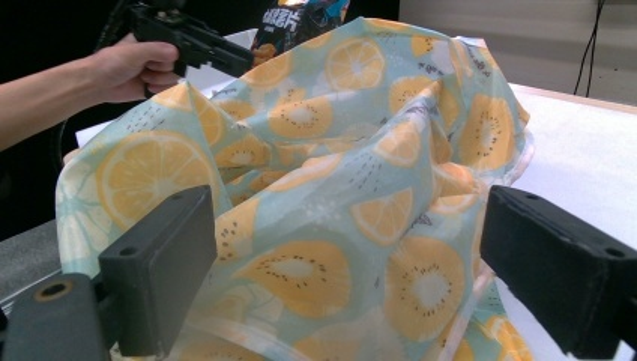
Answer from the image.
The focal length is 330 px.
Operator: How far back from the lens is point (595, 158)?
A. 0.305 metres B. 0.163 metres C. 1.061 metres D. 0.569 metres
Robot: A
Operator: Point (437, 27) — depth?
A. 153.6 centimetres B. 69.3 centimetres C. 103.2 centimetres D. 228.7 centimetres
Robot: A
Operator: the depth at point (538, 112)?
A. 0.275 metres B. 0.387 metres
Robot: B
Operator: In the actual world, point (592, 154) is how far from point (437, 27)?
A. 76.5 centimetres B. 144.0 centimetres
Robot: B
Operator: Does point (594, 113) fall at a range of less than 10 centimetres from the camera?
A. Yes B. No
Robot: B
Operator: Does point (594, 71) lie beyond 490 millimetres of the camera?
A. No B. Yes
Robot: B
